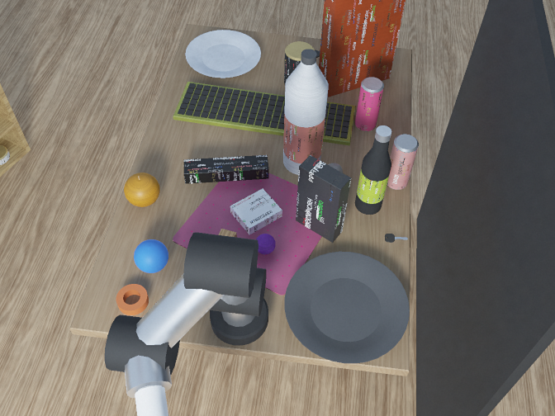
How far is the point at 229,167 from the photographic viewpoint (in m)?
1.349

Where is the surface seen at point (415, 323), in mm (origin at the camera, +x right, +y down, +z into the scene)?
(468, 395, 2032)

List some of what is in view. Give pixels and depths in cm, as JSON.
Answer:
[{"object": "ball", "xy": [151, 256], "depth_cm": 117.8}, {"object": "box", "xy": [322, 198], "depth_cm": 118.4}]

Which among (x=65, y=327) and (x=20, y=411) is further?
(x=65, y=327)

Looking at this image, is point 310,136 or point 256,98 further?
point 256,98

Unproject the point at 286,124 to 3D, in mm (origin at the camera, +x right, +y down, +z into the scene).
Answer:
(19, -180, 1293)

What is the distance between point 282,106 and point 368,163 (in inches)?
14.84

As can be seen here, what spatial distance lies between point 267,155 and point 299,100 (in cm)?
20.3

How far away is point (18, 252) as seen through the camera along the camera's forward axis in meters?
2.190

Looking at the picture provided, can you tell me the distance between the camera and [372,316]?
3.825ft

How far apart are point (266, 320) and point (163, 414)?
0.310 meters

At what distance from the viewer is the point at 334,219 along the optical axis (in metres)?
1.205

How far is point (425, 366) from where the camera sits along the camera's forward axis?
178.6 centimetres

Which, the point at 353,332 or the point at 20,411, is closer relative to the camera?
the point at 353,332

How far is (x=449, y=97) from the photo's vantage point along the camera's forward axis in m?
2.719

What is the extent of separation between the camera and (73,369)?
193.1 centimetres

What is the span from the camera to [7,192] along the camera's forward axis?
2.354m

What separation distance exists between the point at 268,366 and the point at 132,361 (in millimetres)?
1095
